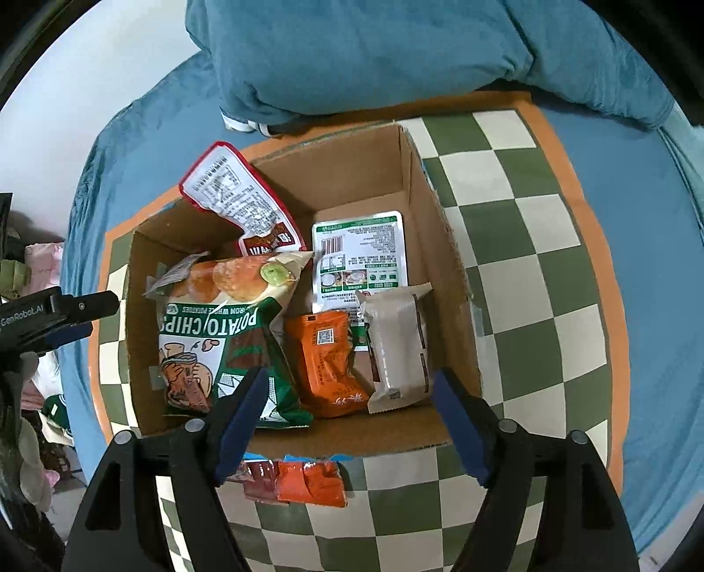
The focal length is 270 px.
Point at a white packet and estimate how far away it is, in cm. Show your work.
Pixel: (394, 316)
Endpoints: (394, 288), (405, 406)
Span in the image = √((405 − 394)² + (406 − 288)²) = 119 px
True span ≈ 11.4 cm
Depth = focal length × true span ÷ span in the image = 270 × 11.4 ÷ 119 = 25.9 cm
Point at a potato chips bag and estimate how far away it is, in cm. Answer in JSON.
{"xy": [221, 308], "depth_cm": 24.1}
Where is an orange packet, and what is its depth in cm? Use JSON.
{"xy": [313, 483], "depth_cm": 23.8}
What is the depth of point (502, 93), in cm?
28.0
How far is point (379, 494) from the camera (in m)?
0.244
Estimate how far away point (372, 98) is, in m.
0.251
